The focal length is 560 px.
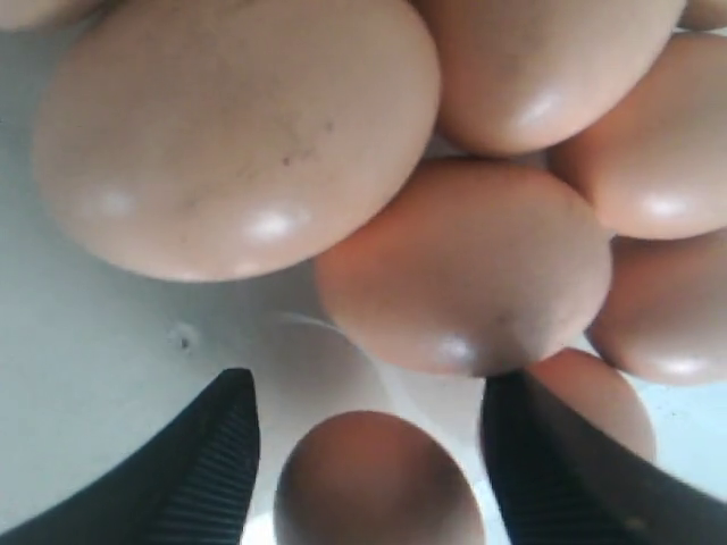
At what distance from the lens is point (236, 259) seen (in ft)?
0.237

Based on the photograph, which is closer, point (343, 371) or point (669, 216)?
point (669, 216)

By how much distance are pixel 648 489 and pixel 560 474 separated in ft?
0.039

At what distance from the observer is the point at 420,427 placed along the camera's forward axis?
8.9 cm

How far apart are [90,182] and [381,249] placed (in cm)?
4.5

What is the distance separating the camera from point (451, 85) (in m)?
0.089

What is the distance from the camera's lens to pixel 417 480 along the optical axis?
0.074m

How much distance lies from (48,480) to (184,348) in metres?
0.040

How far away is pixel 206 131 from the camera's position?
6.3 centimetres

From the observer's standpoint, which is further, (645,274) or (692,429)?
(692,429)

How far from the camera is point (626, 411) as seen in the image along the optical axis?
0.126 m

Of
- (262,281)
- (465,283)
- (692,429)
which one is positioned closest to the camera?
(465,283)

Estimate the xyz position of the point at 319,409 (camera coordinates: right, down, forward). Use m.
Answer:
(-0.011, 0.041, 0.143)

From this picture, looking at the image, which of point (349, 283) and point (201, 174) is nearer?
point (201, 174)

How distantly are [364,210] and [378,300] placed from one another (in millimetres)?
24

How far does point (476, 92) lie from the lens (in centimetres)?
8.8

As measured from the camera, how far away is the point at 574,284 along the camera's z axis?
99 mm

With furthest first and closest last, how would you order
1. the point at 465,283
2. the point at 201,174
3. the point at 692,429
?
1. the point at 692,429
2. the point at 465,283
3. the point at 201,174

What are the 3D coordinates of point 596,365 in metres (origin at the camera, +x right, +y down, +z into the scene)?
(0.055, 0.027, 0.131)

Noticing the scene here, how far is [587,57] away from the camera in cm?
8.4

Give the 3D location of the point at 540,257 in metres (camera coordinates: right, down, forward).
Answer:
(0.030, 0.001, 0.095)

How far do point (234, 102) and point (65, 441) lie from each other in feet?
0.305

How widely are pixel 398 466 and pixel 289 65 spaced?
5.5cm
